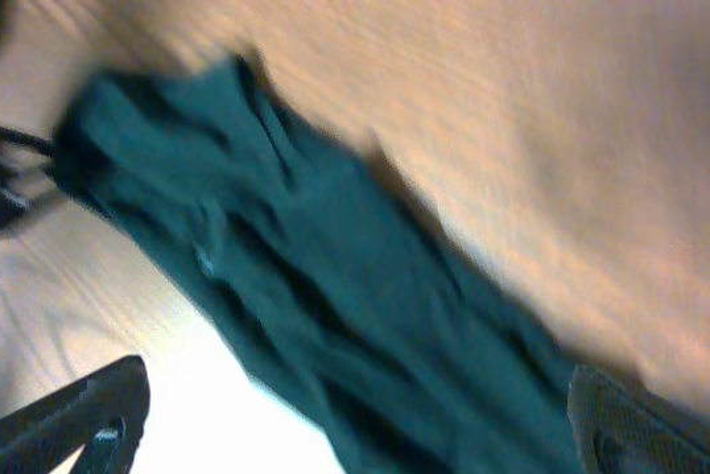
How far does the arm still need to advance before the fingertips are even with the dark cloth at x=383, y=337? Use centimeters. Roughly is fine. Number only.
13
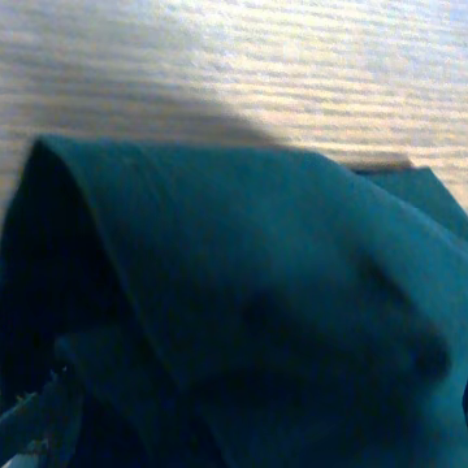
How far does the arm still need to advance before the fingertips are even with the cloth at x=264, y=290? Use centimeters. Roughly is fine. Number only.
6
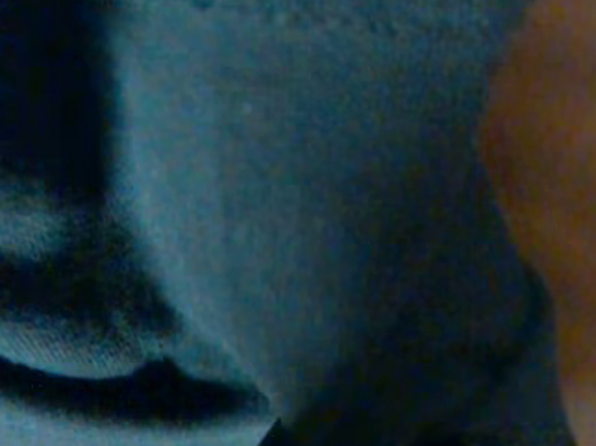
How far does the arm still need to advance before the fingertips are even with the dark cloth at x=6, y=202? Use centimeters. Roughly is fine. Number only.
3
